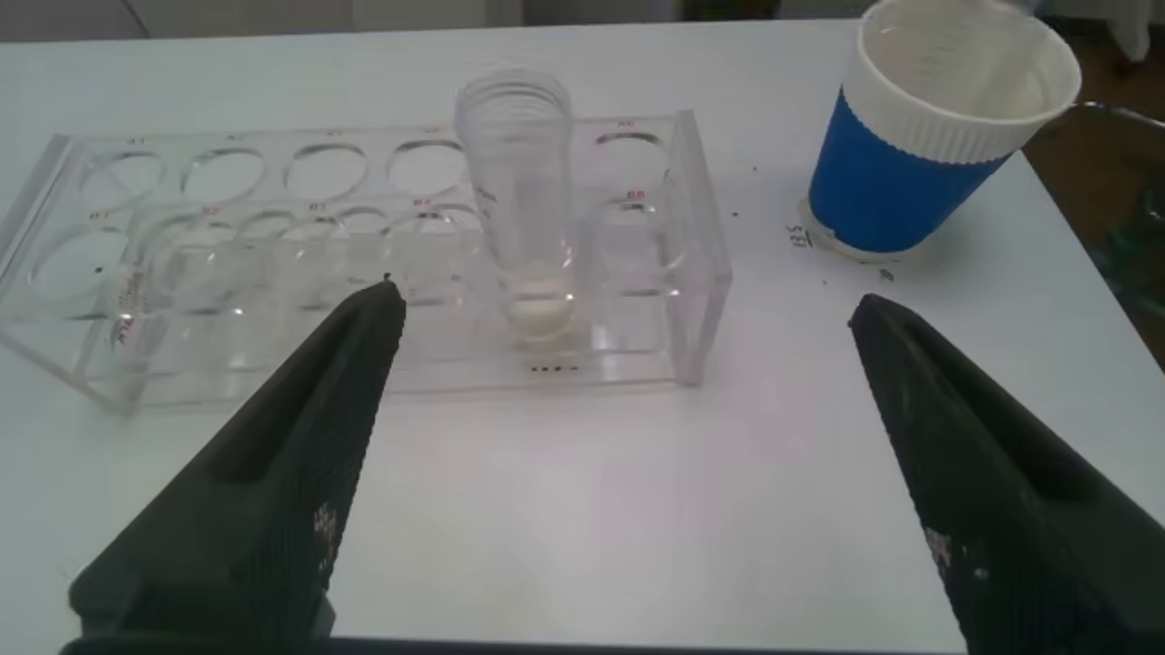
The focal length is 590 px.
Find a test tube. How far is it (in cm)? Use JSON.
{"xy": [516, 102], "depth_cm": 16.2}
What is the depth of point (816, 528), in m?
0.214
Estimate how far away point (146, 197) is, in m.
0.202
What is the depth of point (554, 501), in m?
0.217
